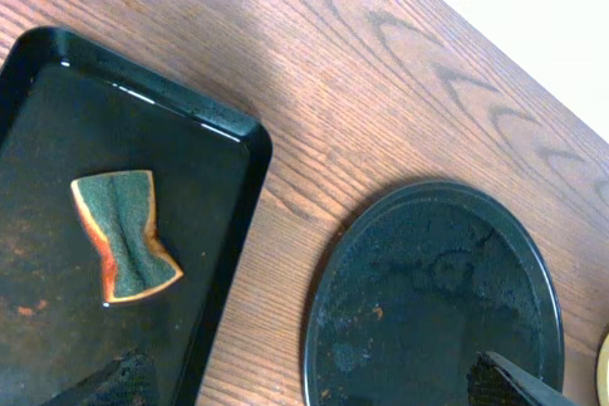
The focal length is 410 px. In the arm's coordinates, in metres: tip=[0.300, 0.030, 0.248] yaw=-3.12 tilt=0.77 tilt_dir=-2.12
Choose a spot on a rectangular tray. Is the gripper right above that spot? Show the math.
Rectangular tray: at (14, 328)
Where the gripper would land: (158, 317)
Gap right in the image ≈ -0.092 m
Gap up in the image ≈ -0.007 m
Image right, in the arm's axes = (cos(yaw), sin(yaw)) = (cos(-3.12), sin(-3.12)) = (-1.000, -0.022)
Image up, in the arm's axes = (-sin(yaw), cos(yaw)) = (0.022, -1.000)
Move = gap right · image right + gap up · image up = -0.092 · (-1.000, -0.022) + (-0.007) · (0.022, -1.000) = (0.092, 0.009) m
Goal = tip + move = (0.300, 0.030) + (0.092, 0.009) = (0.392, 0.039) m
Length of the move = √(0.092² + 0.009²) = 0.092 m
Lined up (within 0.02 m)? 0.092 ≥ 0.02, so no
